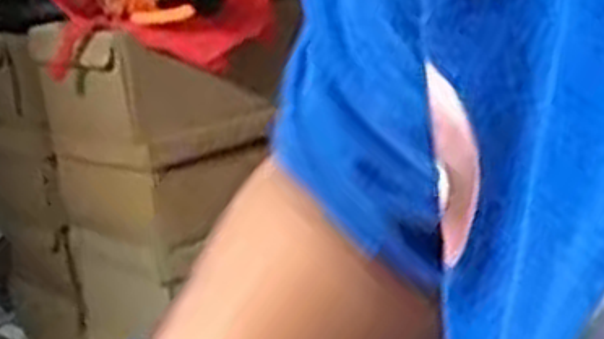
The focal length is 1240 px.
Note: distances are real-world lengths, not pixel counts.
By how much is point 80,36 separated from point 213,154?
0.17m

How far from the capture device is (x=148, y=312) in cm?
132.9

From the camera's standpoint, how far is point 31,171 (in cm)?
122.7

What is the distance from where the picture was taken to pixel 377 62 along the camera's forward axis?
0.958 feet

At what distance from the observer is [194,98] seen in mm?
1153

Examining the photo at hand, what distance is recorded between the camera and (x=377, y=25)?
28.8 centimetres

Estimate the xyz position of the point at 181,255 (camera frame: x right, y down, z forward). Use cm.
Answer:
(-11.2, 8.0, 114.9)

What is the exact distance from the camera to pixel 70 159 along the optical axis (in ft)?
3.75

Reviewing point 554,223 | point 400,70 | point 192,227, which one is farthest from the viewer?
point 192,227

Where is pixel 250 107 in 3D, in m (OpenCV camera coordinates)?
(-0.050, -0.060, 1.212)

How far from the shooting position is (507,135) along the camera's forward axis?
0.816ft

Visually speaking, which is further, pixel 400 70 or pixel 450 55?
pixel 400 70

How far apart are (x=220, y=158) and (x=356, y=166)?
86.7cm

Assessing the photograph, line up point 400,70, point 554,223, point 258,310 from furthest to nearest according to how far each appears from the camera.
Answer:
point 258,310 → point 400,70 → point 554,223

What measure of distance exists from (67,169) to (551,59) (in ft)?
3.17

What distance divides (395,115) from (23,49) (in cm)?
92.1

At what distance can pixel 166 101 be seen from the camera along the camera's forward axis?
1124 millimetres

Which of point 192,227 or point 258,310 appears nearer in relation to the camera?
point 258,310

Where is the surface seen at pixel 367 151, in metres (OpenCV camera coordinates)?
(0.016, -0.005, 0.315)

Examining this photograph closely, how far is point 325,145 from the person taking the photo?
33.9cm

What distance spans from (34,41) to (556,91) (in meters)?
0.98

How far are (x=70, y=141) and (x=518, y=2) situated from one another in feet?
3.10
